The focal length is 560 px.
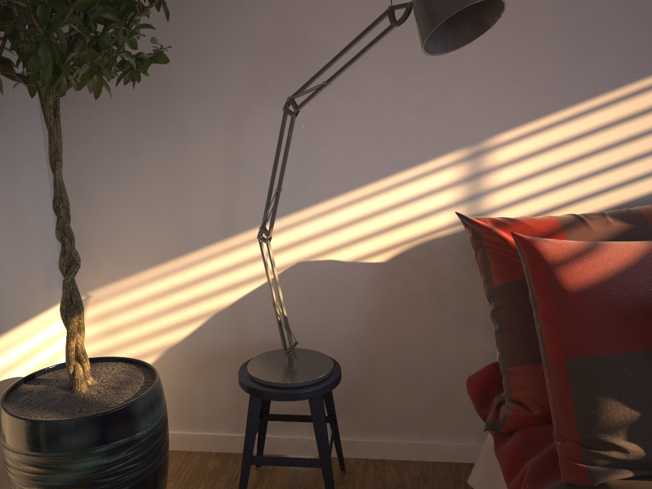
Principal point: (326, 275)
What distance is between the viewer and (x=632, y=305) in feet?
4.32

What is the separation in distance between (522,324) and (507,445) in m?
0.33

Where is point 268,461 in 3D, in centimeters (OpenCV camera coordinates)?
(-18, 58, 176)

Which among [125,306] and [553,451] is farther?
[125,306]

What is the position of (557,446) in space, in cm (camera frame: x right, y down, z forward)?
(55, 40, 133)

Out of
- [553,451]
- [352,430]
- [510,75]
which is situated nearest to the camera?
[553,451]

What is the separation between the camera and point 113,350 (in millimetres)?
2180

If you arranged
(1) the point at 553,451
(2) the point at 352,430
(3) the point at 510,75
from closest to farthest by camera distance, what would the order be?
(1) the point at 553,451 < (3) the point at 510,75 < (2) the point at 352,430

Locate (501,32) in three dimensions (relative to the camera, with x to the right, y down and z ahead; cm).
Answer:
(55, -77, 177)

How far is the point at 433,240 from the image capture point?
6.43ft

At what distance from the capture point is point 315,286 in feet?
6.69

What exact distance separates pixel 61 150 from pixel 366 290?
1.07m

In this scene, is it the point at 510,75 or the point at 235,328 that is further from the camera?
the point at 235,328

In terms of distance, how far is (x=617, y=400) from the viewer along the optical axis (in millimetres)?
1257

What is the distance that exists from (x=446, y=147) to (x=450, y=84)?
20 centimetres

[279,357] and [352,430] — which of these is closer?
[279,357]

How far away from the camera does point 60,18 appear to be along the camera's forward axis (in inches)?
43.4

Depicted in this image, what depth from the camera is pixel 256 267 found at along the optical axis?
2.04 meters

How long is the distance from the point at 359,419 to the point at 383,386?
6.7 inches

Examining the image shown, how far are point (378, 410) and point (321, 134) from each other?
104 centimetres

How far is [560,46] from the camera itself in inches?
69.7

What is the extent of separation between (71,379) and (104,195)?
738 mm

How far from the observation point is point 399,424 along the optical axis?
2.15 metres
